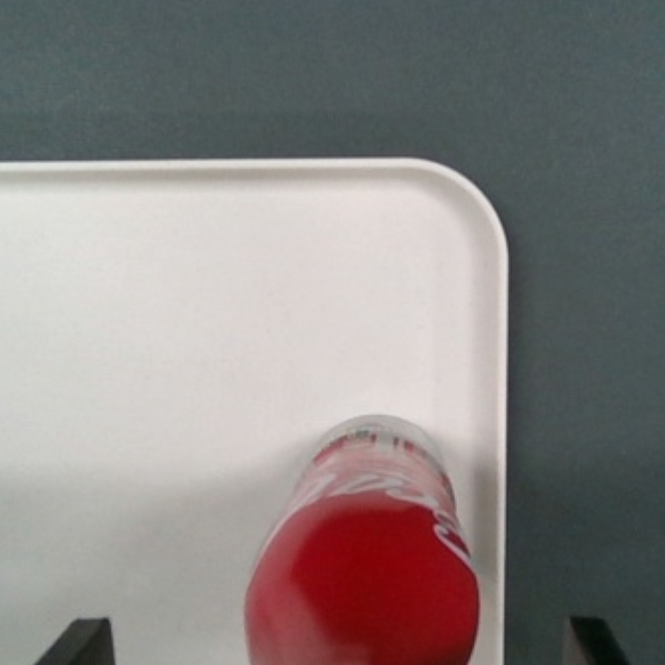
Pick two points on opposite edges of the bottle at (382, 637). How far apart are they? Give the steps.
Physical size ≈ 4.4 cm
Endpoints: (247, 625), (470, 645)
Apparent size = √((470 - 247)² + (645 - 625)²) = 224 px
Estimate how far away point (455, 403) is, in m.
0.275
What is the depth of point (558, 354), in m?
0.277
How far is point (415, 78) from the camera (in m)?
0.267
